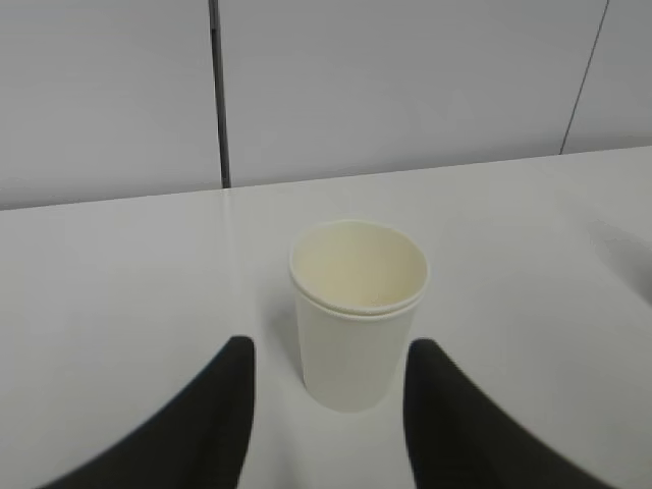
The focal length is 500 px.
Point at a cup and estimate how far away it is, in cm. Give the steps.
Pixel: (359, 272)
Edges: (353, 220), (375, 403)
Apparent size = √((375 − 353)² + (403 − 220)²) = 184 px
Real size ≈ 10.0 cm
Distance from the camera = focal length × real size / apparent size = 500 × 10.0 / 184 = 27.2 cm
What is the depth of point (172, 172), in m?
0.46
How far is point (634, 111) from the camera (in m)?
0.60
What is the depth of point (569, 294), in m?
0.36
